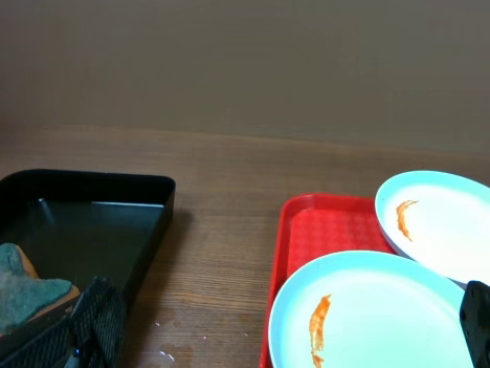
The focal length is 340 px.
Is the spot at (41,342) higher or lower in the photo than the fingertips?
Lower.
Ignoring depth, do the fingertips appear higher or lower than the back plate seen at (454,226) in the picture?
Lower.
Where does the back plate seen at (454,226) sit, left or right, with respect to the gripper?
Right.
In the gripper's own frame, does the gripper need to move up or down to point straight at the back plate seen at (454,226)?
Down.
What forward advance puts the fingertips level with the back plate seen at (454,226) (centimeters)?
27 cm.
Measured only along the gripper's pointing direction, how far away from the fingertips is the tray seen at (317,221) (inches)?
11 in.
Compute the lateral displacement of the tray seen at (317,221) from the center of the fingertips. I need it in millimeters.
Right by 30 mm.
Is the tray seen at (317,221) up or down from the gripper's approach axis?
Down.
